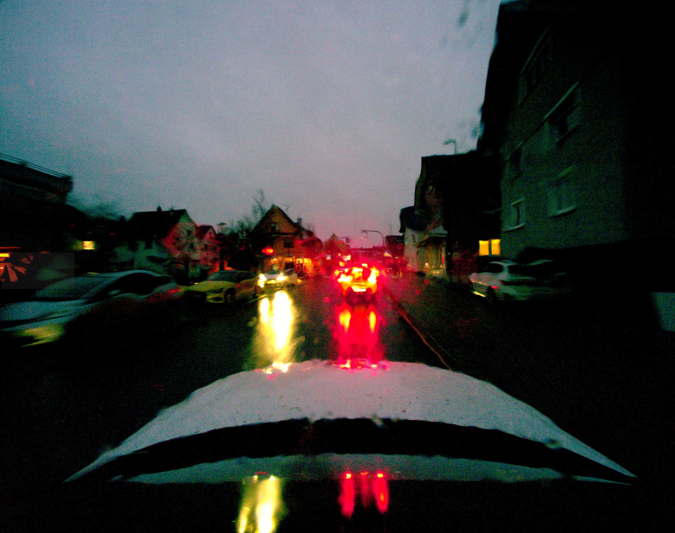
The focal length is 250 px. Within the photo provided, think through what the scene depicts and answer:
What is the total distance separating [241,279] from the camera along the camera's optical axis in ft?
37.9

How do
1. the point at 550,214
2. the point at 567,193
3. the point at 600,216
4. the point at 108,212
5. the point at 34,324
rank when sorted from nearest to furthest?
the point at 34,324 < the point at 600,216 < the point at 567,193 < the point at 550,214 < the point at 108,212

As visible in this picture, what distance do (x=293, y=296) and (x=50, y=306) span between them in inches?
585

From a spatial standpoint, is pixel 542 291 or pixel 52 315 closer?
pixel 52 315

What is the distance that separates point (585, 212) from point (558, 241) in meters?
1.51

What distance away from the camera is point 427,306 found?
28.1ft

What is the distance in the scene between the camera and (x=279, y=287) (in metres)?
18.0

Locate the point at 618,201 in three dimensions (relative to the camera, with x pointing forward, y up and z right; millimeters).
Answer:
(5798, 1443, 6339)

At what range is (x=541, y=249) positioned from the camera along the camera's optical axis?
9148 mm

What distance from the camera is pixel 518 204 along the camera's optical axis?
37.0 ft

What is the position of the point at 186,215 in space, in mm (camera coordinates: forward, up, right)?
(41339, 7920, -25483)

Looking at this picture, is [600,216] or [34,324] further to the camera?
[600,216]

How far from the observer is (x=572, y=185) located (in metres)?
7.39

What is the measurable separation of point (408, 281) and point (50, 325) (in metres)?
17.8

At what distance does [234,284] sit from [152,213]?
131ft

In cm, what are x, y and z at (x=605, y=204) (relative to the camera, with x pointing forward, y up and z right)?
(613, 145, 640)

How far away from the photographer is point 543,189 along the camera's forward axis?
897 cm

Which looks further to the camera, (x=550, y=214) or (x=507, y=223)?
(x=507, y=223)

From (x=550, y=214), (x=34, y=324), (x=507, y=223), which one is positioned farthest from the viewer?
(x=507, y=223)

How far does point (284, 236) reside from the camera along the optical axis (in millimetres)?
45682

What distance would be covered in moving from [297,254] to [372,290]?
3632 cm

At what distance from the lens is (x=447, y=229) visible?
18315mm

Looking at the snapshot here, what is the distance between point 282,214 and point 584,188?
4384cm
